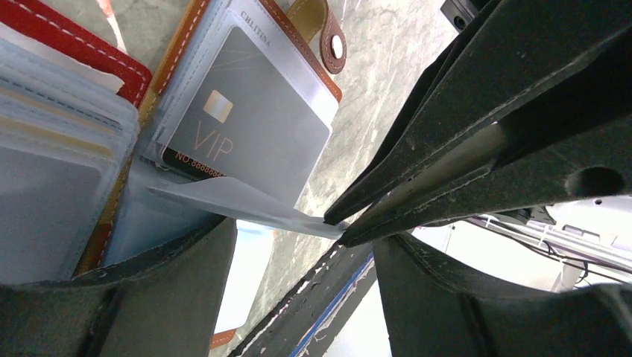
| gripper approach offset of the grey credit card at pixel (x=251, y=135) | 23 millimeters |
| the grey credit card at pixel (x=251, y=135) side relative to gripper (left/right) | left |
